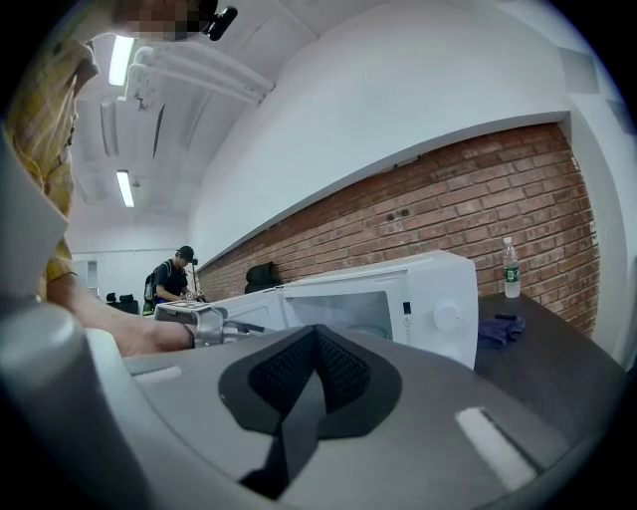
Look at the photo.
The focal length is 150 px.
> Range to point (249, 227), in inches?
48.3 inches
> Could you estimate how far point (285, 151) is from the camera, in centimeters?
90.7 centimeters
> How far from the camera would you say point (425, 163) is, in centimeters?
54.9 centimeters
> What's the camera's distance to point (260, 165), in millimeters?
1092 millimeters
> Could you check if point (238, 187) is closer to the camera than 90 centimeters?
no
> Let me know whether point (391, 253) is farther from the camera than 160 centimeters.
no
